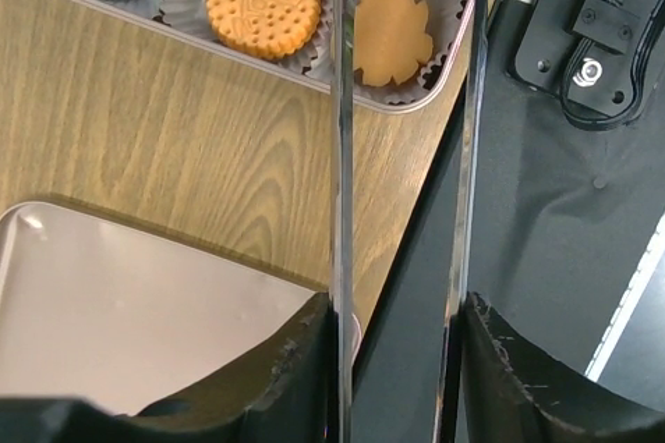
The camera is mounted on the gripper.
In an image editor, if I drag the orange cookie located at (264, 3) horizontally until it overlaps the gripper, which direction, left or right, do I drag?
Options: right | left
Answer: right
Which direction, right or left, in the camera's frame, would you tell someone to slide the gripper so it sits level with the orange cookie side to side?
Options: right | left
Answer: left
